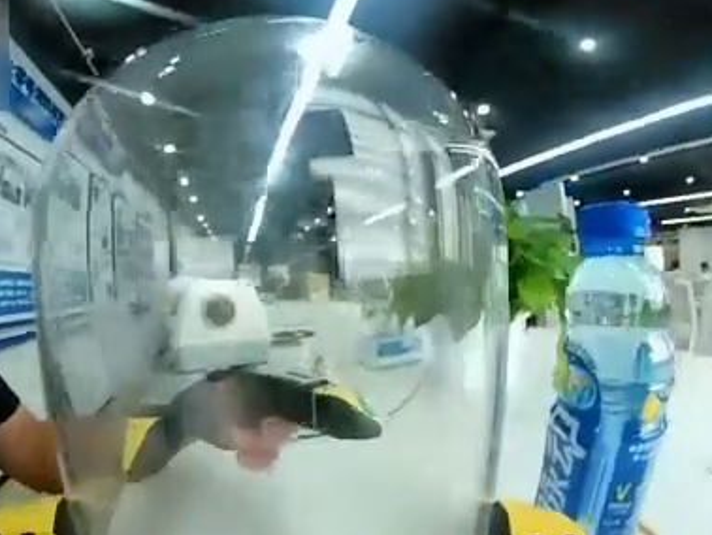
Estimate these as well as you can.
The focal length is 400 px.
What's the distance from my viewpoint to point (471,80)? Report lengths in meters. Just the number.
3.187

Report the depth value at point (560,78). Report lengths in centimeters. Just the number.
291.7

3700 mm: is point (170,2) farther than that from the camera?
Nope.

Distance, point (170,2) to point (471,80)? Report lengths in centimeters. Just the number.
248.9

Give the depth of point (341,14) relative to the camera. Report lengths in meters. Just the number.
2.111

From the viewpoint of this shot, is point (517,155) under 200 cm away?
Nope.

